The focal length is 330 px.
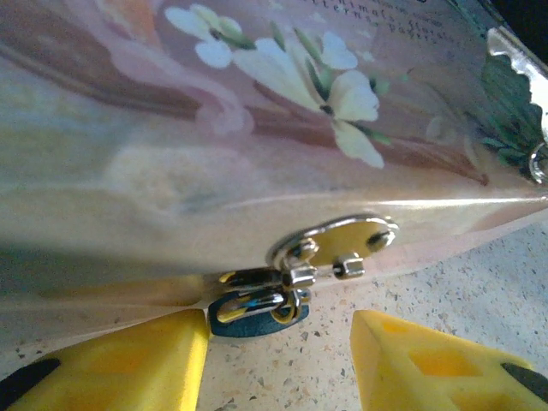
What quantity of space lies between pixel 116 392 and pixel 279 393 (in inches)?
2.70

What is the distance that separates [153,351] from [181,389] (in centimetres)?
1.3

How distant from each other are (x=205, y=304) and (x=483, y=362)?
6.8 centimetres

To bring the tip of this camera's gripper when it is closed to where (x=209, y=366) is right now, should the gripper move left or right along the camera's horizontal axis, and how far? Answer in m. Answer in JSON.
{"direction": "left", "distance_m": 0.022}

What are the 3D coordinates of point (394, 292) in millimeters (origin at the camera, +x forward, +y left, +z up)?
(154, -56, -41)

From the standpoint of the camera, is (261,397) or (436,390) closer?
(436,390)

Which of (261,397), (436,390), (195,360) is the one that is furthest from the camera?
(261,397)

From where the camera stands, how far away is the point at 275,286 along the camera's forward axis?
0.08 metres

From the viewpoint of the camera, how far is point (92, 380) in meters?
0.06

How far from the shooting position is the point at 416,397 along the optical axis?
0.05 meters

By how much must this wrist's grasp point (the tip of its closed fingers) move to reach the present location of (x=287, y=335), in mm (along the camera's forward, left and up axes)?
(28, -4, -13)

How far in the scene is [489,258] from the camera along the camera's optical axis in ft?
0.66

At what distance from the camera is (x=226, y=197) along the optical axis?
0.163ft

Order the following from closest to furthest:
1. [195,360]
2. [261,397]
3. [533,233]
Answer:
[195,360] < [261,397] < [533,233]

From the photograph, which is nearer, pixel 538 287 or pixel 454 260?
pixel 454 260

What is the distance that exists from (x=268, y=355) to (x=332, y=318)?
0.106ft

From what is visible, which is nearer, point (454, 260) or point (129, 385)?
point (129, 385)

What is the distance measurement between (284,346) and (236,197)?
0.283 ft

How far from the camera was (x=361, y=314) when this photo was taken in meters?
0.09

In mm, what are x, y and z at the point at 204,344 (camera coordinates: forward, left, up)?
(93, 19, -39)

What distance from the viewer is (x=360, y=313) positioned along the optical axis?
3.38 inches

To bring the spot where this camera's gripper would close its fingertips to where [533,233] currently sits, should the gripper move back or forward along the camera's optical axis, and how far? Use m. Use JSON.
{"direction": "forward", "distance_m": 0.150}

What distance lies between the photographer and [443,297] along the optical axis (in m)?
0.17

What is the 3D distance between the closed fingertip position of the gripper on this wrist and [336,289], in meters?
0.05

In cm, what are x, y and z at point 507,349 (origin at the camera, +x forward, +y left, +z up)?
(17.0, -12.0, -7.5)

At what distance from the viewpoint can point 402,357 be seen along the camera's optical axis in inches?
2.57

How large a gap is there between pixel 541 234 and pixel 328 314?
21.4 centimetres
